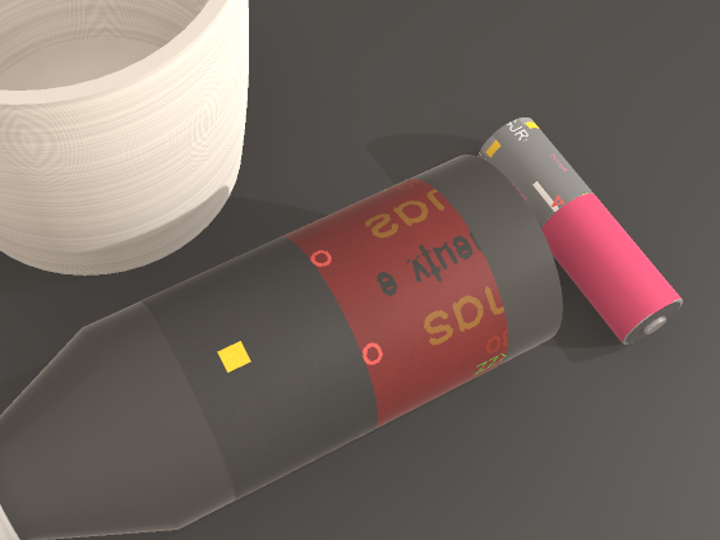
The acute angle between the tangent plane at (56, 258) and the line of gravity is 6°.
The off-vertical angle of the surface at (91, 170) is 2°.
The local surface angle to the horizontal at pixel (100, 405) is 23°.
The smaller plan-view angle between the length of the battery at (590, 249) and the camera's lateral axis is 58°.
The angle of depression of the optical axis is 61°.
